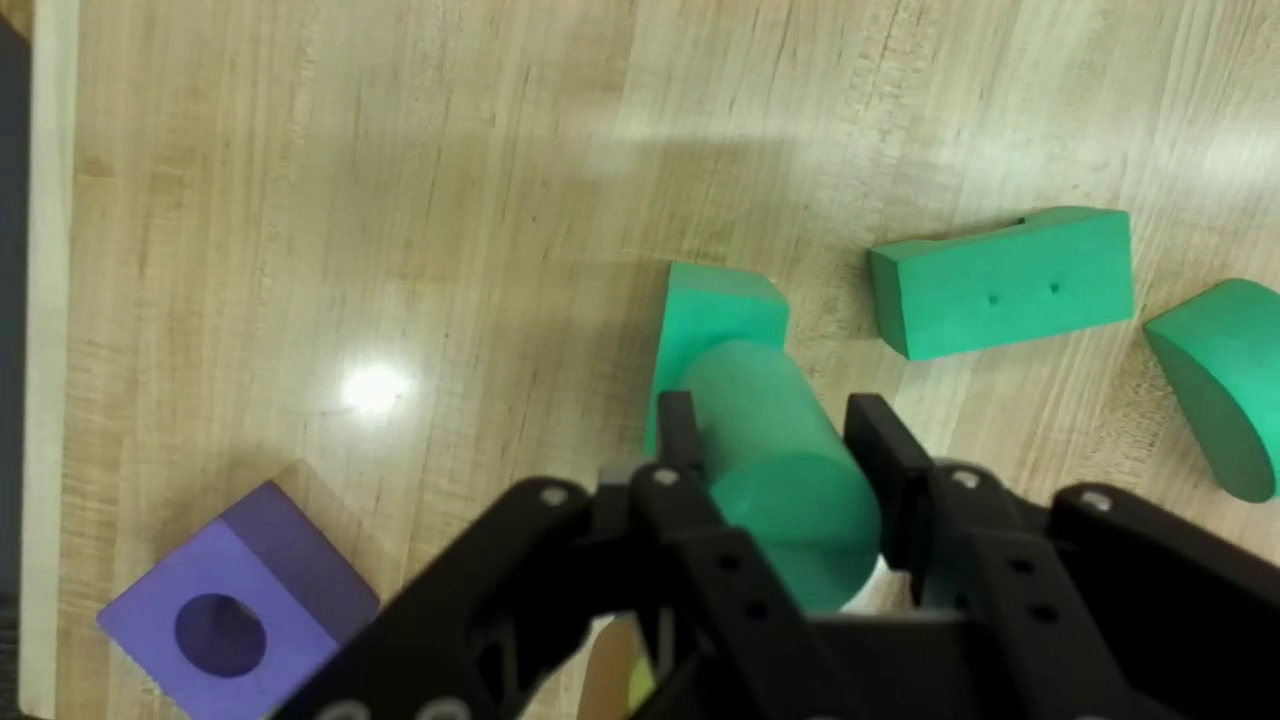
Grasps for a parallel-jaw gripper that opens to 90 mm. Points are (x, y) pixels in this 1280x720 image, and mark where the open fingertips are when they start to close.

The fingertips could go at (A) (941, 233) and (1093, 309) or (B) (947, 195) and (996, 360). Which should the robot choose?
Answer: B

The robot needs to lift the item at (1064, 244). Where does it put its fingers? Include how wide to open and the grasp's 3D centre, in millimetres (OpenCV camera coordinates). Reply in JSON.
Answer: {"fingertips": [[969, 199], [987, 354]], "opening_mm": 60, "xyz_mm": [127, -31, 275]}

